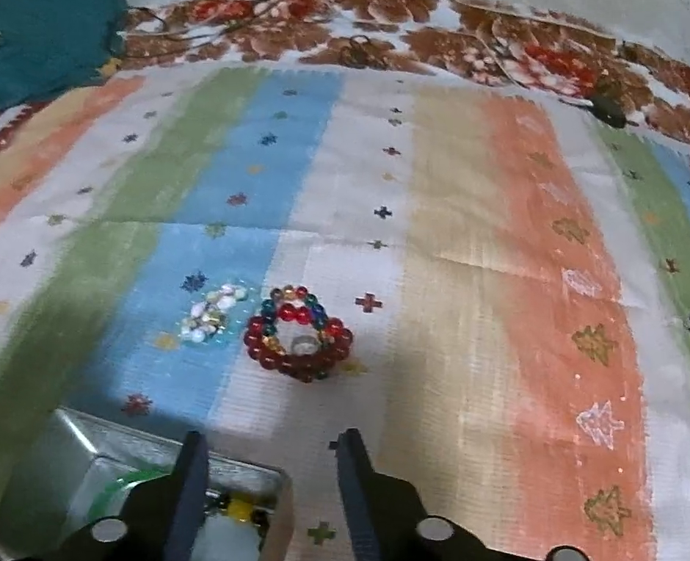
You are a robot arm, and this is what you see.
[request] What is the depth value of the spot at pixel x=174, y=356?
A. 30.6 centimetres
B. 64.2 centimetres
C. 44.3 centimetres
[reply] A
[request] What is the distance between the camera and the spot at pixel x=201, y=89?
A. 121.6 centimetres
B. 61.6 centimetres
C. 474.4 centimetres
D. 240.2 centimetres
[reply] B
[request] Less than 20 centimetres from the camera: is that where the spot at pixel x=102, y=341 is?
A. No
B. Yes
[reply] A
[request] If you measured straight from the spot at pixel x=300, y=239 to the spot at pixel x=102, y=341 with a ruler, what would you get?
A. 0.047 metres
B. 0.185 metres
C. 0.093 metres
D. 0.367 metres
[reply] B
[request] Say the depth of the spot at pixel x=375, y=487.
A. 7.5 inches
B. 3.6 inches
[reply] B
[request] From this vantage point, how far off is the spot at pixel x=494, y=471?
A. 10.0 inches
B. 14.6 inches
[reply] A
